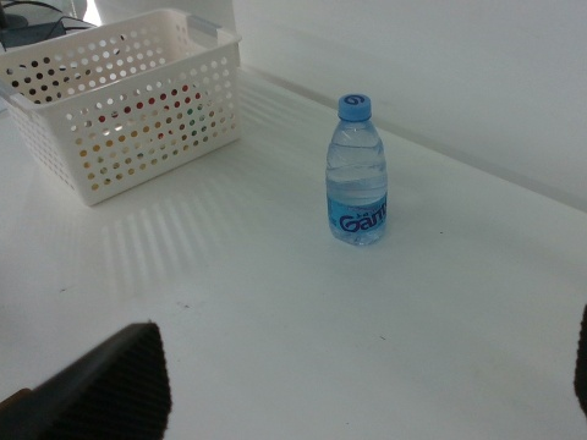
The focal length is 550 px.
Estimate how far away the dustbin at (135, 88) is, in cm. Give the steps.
Actual size ~ 28.1 cm
Edge pixels: (23, 138), (239, 42)
Size in pixels = sqrt((239 - 23)**2 + (138 - 42)**2) = 236 px
Distance = focal length * actual size / size in pixels = 550 * 28.1 / 236 = 65.5 cm
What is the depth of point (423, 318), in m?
0.52
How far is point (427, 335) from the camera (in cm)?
50.2
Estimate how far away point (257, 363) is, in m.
0.48
